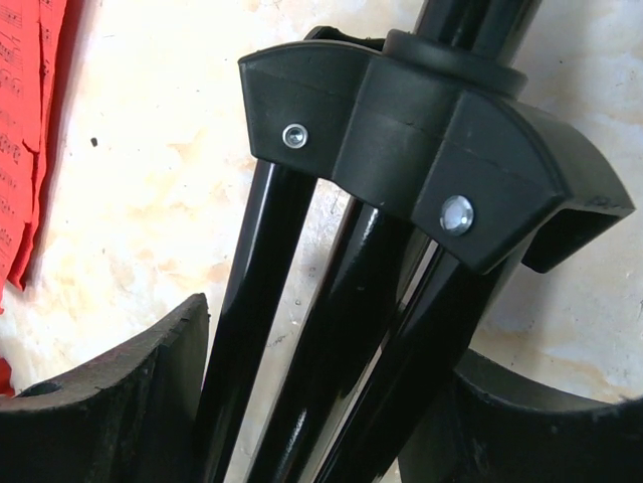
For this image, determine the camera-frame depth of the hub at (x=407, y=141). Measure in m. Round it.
0.07 m
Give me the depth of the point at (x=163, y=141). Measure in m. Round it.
0.20 m
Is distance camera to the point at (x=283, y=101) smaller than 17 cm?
yep
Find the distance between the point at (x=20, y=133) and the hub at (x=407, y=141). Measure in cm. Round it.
27 cm
